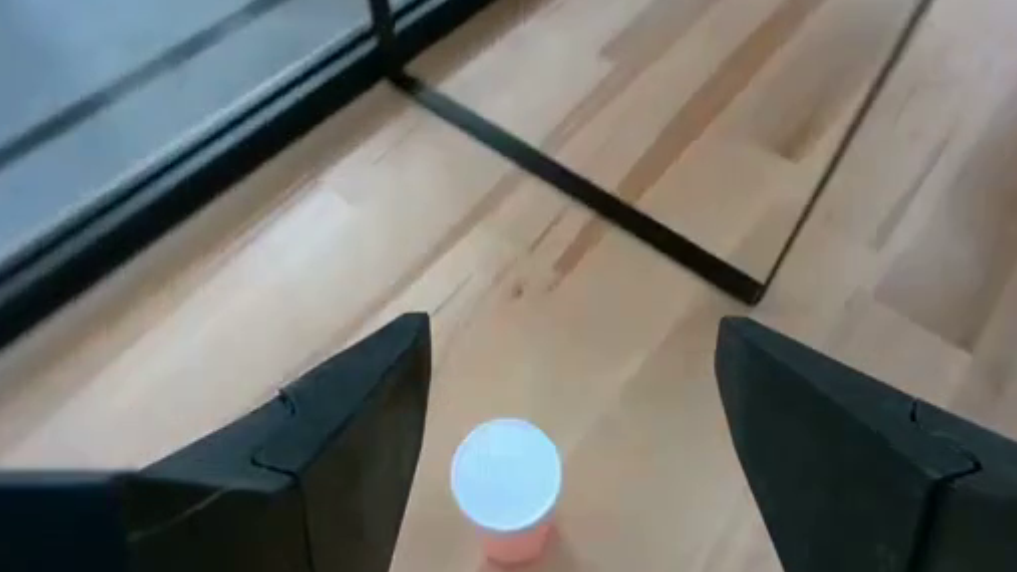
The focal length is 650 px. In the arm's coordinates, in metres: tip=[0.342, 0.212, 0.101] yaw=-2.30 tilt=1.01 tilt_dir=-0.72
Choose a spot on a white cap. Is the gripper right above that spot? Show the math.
White cap: at (506, 488)
Going straight down, the gripper lands at: (565, 522)
Gap right in the image ≈ -0.016 m
Gap up in the image ≈ -0.008 m (measured in the arm's xy plane; from this camera angle, the point appears above the landing spot)
Image right, in the arm's axes = (cos(yaw), sin(yaw)) = (cos(-2.30), sin(-2.30)) = (-0.666, -0.746)
Image up, in the arm's axes = (-sin(yaw), cos(yaw)) = (0.746, -0.666)
Move = gap right × image right + gap up × image up = -0.016 × (-0.666, -0.746) + (-0.008) × (0.746, -0.666) = (0.005, 0.017) m
New position = tip + move = (0.342, 0.212) + (0.005, 0.017) = (0.347, 0.229) m
Length of the move = √(0.005² + 0.017²) = 0.018 m
Lined up (within 0.02 m)? 0.018 < 0.02, so yes
